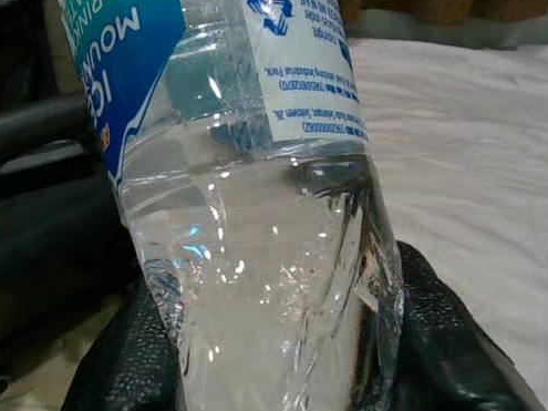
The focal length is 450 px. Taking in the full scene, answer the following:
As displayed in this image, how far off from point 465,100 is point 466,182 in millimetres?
275

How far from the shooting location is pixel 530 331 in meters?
0.39

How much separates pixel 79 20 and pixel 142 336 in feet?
0.17

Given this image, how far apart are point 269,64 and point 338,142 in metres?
0.02

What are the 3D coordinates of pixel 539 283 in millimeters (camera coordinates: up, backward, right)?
(-73, -436, 249)

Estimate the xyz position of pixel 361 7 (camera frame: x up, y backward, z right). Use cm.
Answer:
(39.2, -92.0, 17.2)

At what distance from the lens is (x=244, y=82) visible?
69 millimetres

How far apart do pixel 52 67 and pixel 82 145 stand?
0.507ft

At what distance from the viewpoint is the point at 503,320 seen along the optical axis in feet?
1.31

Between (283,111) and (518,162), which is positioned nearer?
(283,111)

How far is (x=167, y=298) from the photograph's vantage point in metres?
0.07

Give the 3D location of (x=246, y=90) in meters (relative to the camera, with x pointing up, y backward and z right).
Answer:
(0.017, -0.069, -0.004)

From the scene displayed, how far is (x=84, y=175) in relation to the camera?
78.0 centimetres

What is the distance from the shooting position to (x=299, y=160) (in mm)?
71

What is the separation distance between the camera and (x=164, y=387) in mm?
61

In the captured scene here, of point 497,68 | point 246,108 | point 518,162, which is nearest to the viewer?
point 246,108

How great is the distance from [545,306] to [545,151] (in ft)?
1.01

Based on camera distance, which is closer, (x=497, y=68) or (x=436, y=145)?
(x=436, y=145)

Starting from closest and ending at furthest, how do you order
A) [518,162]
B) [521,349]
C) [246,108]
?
[246,108]
[521,349]
[518,162]

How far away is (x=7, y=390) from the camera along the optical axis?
32.89 inches

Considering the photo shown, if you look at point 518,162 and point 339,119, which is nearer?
point 339,119

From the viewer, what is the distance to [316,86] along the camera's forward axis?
0.236 feet

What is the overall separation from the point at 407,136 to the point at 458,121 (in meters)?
0.11
